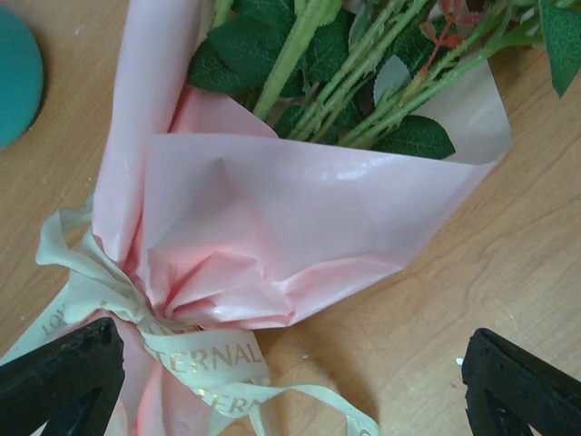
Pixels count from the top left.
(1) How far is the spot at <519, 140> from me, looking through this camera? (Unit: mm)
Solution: Around 173 mm
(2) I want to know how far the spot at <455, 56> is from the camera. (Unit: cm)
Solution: Around 15.5 cm
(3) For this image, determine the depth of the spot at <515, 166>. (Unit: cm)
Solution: Around 17.4 cm
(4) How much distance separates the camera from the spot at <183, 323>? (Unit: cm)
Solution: Around 15.5 cm
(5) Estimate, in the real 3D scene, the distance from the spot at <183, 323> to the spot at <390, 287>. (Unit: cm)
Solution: Around 10.7 cm
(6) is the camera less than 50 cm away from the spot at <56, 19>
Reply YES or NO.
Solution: YES
